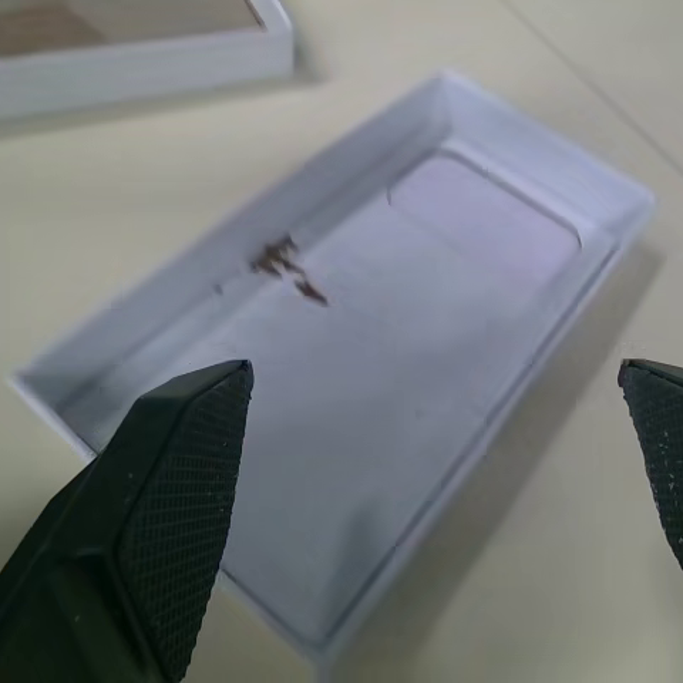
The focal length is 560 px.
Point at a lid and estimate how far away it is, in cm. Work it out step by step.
Location: (380, 357)
Endpoints: (239, 212), (492, 436)
Apparent size = sqrt((492 - 239)^2 + (436 - 212)^2) = 338 px
Actual size: about 11.5 cm
Distance from the camera = focal length * actual size / apparent size = 560 * 11.5 / 338 = 19.1 cm
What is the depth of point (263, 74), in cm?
25.2
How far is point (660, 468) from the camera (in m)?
0.09
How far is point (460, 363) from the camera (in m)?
0.20
